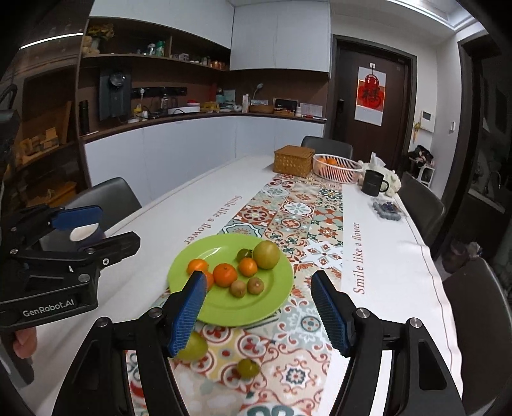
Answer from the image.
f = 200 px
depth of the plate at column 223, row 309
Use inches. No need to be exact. 11 in
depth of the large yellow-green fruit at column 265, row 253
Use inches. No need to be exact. 13 in
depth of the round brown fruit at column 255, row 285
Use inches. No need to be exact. 12 in
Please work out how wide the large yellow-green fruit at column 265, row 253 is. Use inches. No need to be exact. 2 in
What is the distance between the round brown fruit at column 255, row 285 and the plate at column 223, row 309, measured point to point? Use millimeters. 65 mm
